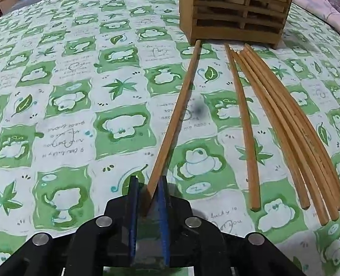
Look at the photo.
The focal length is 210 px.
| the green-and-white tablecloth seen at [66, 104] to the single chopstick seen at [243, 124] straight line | 15.3 centimeters |
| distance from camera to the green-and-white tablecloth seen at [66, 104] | 16.3 centimeters |
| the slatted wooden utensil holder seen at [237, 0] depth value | 19.6 centimeters |
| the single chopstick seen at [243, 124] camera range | 16.3 centimeters |
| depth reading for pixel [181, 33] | 25.2 centimeters |
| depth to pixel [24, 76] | 18.5 centimeters |
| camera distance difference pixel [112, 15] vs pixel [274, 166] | 13.7 centimeters |
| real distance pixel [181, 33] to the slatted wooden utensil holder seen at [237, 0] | 8.9 centimeters |
